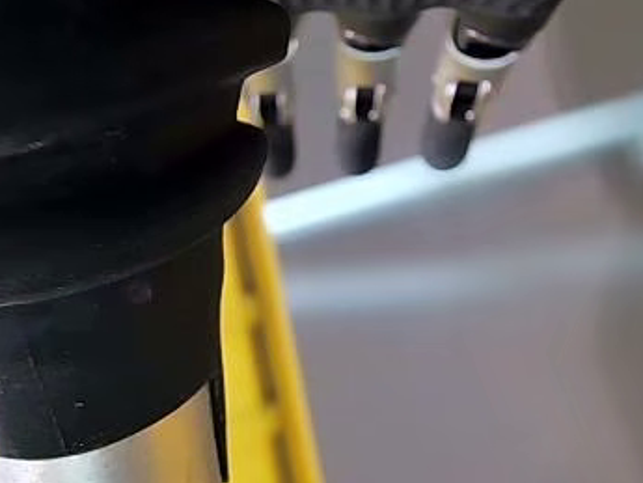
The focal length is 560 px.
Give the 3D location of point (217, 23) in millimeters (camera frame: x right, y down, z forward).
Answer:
(-11, -23, 59)

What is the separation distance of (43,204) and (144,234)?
1.1 centimetres

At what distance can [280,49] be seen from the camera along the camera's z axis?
7.1 cm

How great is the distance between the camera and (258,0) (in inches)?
2.55

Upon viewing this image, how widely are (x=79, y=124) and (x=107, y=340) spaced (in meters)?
0.03

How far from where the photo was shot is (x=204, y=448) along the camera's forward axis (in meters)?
0.10

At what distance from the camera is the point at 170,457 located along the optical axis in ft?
0.30

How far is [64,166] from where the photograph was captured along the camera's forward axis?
0.195 ft

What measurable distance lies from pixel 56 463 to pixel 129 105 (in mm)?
55

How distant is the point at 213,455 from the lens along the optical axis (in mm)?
100

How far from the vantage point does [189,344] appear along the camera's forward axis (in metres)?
0.09

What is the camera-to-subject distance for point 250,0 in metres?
0.06

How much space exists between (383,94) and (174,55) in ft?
0.43

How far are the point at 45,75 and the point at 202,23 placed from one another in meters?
0.02

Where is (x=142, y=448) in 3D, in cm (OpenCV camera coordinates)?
(-2.8, 3.2, 8.7)

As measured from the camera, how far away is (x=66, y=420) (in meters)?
0.08

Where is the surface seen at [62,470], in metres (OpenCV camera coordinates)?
(-0.038, 0.034, 0.080)
